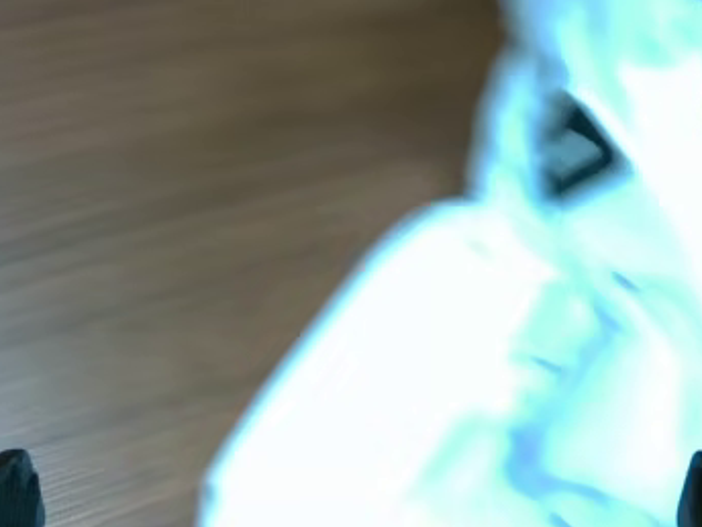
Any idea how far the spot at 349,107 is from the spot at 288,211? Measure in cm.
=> Around 7.8 centimeters, point to point.
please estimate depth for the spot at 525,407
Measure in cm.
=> Maybe 35.4 centimeters.
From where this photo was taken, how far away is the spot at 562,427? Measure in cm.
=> That's 35.0 centimeters.
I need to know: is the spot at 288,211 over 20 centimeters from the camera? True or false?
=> True
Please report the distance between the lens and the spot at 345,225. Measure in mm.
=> I'd estimate 381 millimeters.
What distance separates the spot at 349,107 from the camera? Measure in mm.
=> I'd estimate 402 millimeters.
